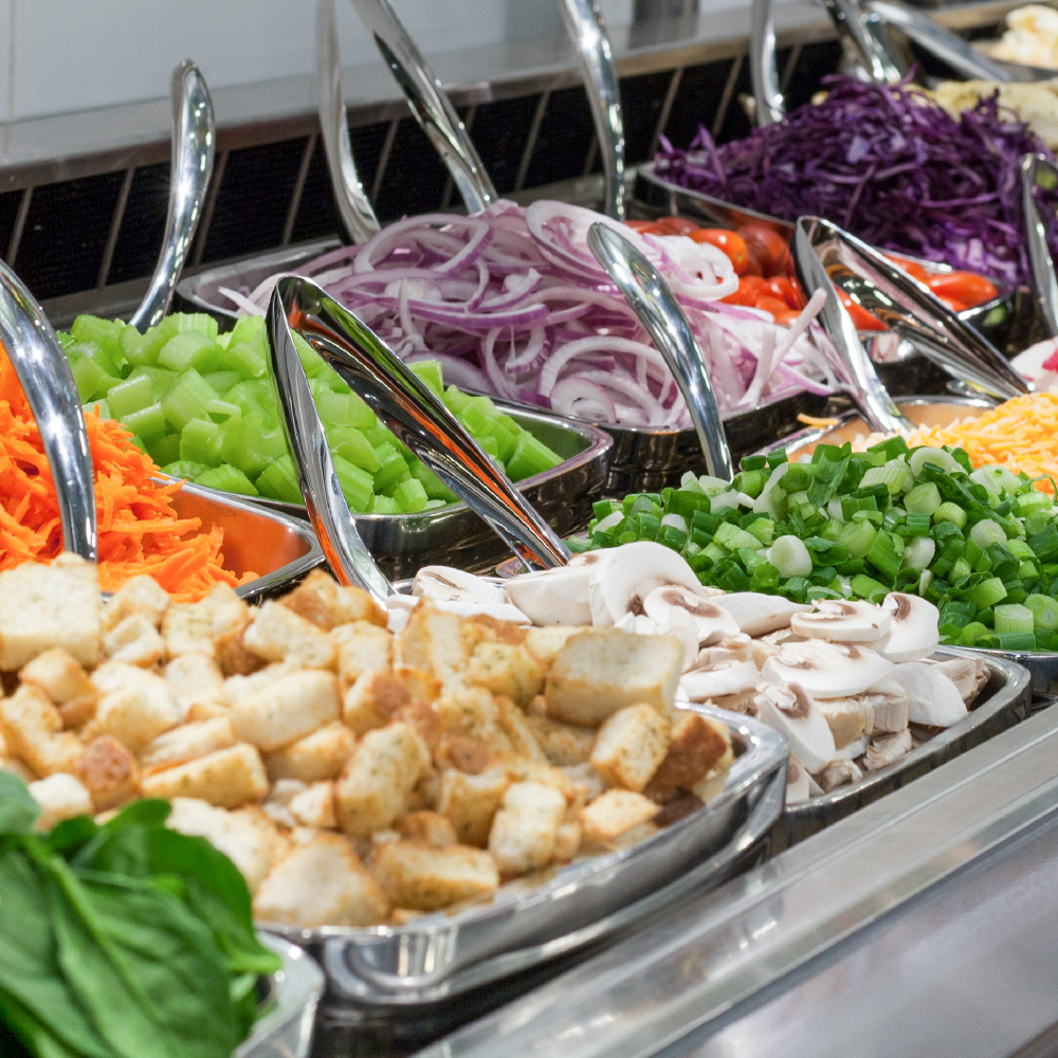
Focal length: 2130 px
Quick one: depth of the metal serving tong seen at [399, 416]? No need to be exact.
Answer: 0.73 meters
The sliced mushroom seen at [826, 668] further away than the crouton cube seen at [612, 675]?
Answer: yes
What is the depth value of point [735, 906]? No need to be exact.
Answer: 0.54 meters
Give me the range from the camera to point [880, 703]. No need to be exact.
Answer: 0.65 meters
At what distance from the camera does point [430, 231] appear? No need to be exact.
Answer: 1.08 meters
